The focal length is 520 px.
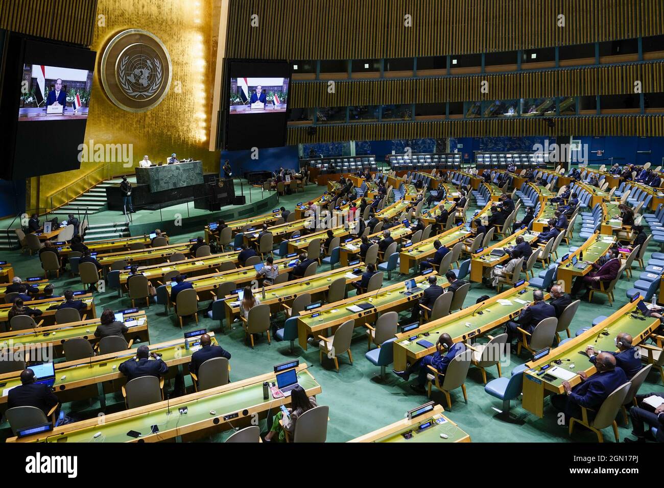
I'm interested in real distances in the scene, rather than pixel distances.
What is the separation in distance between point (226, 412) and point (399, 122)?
26565 mm

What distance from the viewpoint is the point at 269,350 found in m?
9.18

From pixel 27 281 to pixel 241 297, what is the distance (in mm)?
5542

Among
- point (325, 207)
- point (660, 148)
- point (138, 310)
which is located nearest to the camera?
point (138, 310)

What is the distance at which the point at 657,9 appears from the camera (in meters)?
23.4

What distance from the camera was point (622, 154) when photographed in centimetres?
2902

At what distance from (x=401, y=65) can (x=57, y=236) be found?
21.1m

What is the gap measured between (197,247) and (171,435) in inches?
344

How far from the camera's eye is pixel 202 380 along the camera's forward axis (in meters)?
6.98

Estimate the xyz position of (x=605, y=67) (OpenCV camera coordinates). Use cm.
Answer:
(1350, -873, 2559)

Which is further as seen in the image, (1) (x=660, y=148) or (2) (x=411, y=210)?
(1) (x=660, y=148)

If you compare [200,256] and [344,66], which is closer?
[200,256]

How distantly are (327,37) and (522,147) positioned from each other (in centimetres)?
1289

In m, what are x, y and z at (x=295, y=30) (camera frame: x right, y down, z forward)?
(-1.89, -11.22, 27.16)

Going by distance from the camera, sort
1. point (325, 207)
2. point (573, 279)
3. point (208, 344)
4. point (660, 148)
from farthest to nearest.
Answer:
point (660, 148) > point (325, 207) > point (573, 279) > point (208, 344)

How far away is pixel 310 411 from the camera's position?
17.3 feet

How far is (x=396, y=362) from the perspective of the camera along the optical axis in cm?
751

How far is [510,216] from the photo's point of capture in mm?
15930

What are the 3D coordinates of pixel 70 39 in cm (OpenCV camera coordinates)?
(-838, -658, 1661)

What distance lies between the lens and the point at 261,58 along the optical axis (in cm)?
2625

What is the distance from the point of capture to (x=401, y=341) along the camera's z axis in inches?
298

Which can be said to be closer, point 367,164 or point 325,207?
point 325,207

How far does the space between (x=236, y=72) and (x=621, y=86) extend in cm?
1853
